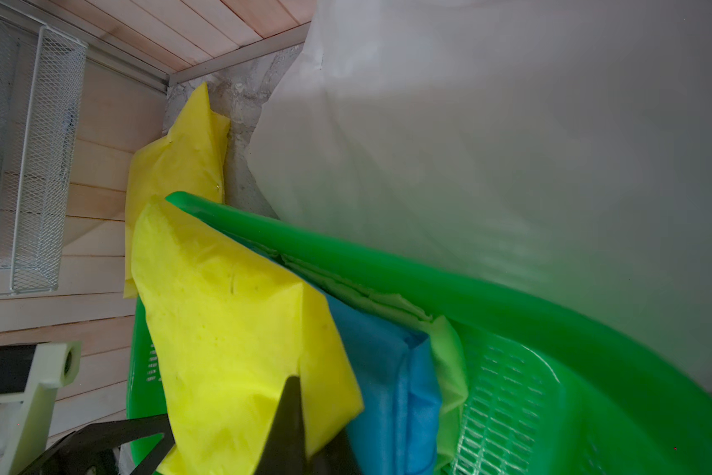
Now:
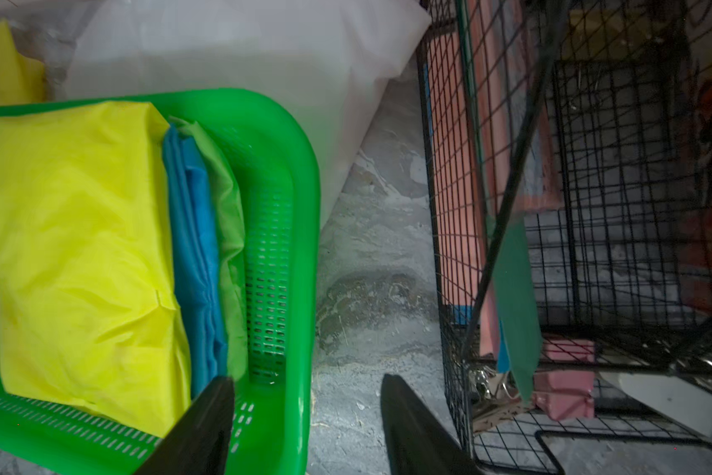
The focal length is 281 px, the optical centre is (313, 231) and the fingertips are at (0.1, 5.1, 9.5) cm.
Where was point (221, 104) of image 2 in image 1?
[491, 295]
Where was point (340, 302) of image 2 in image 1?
out of view
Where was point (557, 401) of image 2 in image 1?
out of view
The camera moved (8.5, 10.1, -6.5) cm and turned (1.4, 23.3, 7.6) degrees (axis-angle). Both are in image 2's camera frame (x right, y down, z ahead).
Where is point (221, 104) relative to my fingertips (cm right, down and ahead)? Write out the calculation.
Same point in image 1: (491, 295)
Lens distortion: small
Without the rotation = (491, 295) rotated by (-1.4, -23.3, -7.6) degrees = (364, 278)
Shift in y = 278 - 104 = 174 px
Pixels from centre = 278 - 231 = 47 px
Depth = (focal length * move down - pixels from centre * move ahead) / shift = (281 * 10.1 - 47 * (-6.5)) / 174 = (2838.1 - (-305.5)) / 174 = 3143.6 / 174 = 18.1 cm
Right of the camera: about -6.0 cm
Down from the camera: about -7.6 cm
Offset = (right, down, depth) - fingertips = (-6.0, -7.6, 18.1) - (0.1, 5.1, 9.5) = (-6.1, -12.7, 8.6) cm
Between the fingers? no
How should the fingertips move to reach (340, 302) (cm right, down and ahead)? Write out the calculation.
Same point in image 1: out of view, so can't triangulate
Depth: about 26.6 cm
Right of the camera: about 2.6 cm
Down from the camera: about 6.3 cm
Offset = (right, down, depth) - fingertips = (2.6, 6.3, 26.6) - (0.1, 5.1, 9.5) = (2.5, 1.2, 17.1) cm
Between the fingers? no
